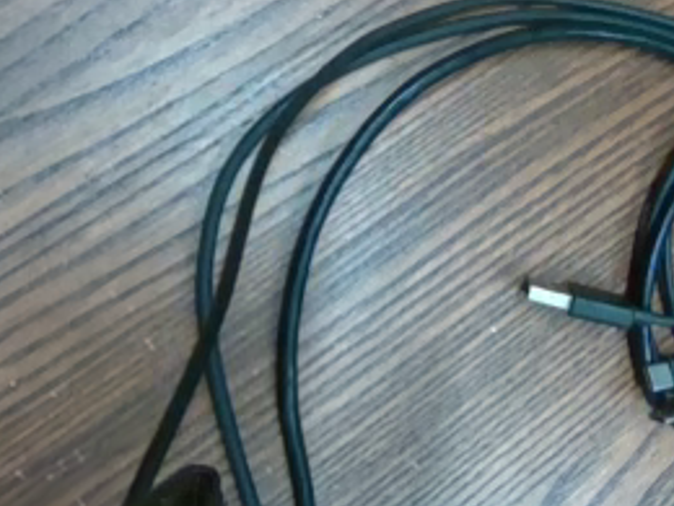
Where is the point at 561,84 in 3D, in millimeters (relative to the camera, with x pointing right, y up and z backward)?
(66, 50, -241)

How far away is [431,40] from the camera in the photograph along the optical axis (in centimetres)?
23.6

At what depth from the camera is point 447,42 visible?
23.7cm

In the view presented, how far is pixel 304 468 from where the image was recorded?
22.8 centimetres

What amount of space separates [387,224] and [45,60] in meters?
0.095

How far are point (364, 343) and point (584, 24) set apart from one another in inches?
4.47

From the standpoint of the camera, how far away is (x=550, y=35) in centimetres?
23.9

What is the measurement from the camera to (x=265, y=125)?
22.9cm

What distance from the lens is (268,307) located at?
9.02 inches

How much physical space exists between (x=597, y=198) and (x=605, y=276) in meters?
0.023

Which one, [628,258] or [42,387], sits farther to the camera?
[628,258]

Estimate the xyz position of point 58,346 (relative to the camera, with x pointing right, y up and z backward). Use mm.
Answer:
(-67, -23, -222)

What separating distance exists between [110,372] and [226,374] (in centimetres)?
2.8

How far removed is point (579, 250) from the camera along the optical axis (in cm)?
24.1

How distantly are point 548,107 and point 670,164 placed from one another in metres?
0.043

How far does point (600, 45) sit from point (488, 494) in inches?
5.35

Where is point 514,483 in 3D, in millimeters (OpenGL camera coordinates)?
(51, -66, -238)

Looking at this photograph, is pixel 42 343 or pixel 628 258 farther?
pixel 628 258

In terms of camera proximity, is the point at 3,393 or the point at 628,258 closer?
the point at 3,393

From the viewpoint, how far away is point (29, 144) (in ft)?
0.728

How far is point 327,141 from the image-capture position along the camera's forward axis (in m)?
0.232
